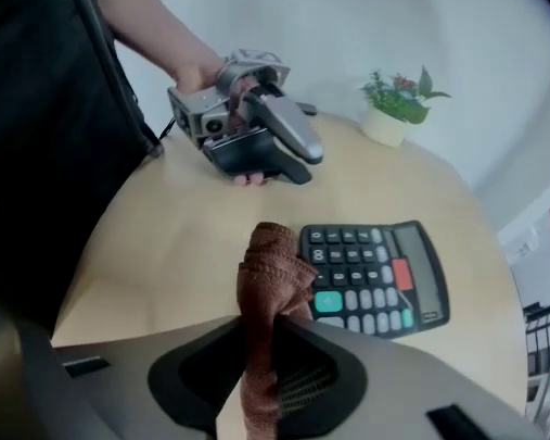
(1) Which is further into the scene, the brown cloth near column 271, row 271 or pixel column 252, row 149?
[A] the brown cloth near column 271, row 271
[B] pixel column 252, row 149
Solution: [B]
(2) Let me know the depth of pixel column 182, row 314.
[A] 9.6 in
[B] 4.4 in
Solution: [B]
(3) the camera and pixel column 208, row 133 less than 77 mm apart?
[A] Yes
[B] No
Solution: [B]
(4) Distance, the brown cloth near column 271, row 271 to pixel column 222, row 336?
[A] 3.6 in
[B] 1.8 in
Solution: [B]
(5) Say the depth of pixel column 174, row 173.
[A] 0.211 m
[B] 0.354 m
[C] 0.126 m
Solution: [A]
